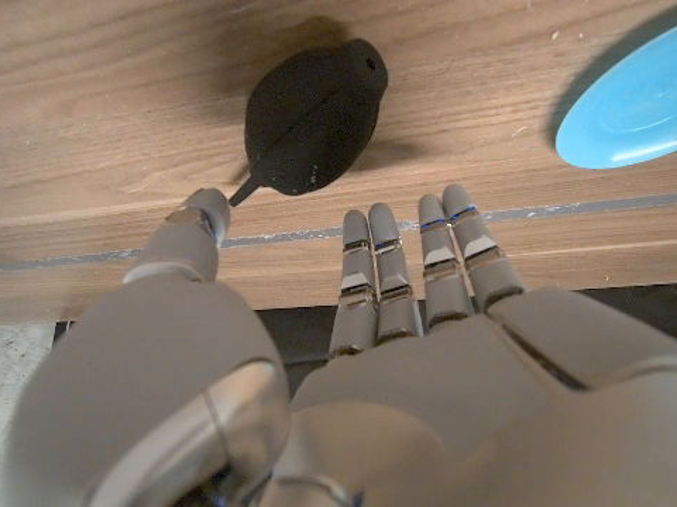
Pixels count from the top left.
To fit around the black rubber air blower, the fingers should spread 6 cm.
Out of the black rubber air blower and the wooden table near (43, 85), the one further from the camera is the wooden table.
